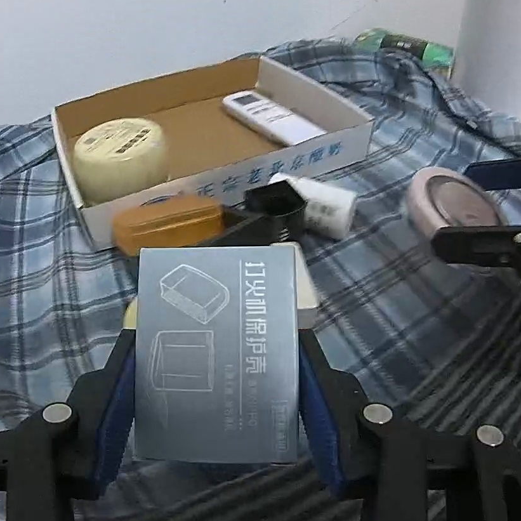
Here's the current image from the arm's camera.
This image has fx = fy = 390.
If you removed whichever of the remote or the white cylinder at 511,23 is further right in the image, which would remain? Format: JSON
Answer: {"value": "the remote"}
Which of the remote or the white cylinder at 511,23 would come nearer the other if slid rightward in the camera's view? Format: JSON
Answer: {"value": "the remote"}
